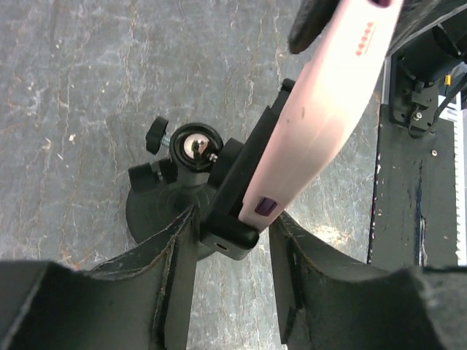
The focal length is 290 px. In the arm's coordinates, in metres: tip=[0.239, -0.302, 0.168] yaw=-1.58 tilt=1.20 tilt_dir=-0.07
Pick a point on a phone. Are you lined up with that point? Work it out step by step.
Phone: pixel (330, 96)
Spot straight below the gripper: (234, 211)
Error right in the image ≈ 0.004 m
Error up in the image ≈ 0.001 m
Image right, in the arm's axes = (cos(yaw), sin(yaw)) = (cos(-1.58), sin(-1.58)) = (-0.009, -1.000)
Image up, in the arm's axes = (-sin(yaw), cos(yaw)) = (1.000, -0.009)
Move = error right × image right + error up × image up = 0.004 × (-0.009, -1.000) + 0.001 × (1.000, -0.009) = (0.001, -0.004) m
New position = tip + move = (0.239, -0.302) + (0.001, -0.004) = (0.240, -0.306) m
Distance to move = √(0.001² + (-0.004)²) = 0.004 m
Lined up (within 0.02 m)? 0.004 < 0.02, so yes
